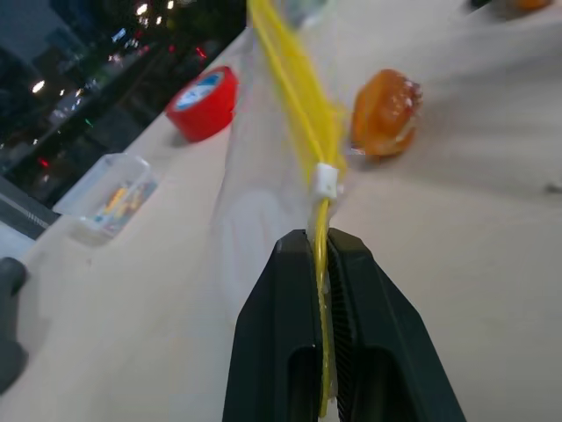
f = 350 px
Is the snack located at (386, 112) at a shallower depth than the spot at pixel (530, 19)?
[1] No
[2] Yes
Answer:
2
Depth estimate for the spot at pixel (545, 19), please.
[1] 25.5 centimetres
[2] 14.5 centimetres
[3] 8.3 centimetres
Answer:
1
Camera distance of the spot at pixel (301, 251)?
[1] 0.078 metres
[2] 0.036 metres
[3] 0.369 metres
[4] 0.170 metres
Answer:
1
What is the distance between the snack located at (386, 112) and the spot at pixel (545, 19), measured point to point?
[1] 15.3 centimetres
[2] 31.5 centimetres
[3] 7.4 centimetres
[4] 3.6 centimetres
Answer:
1
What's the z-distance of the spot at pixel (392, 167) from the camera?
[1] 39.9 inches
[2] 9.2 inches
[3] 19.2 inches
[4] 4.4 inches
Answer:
2
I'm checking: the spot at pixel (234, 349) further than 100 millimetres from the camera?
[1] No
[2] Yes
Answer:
1
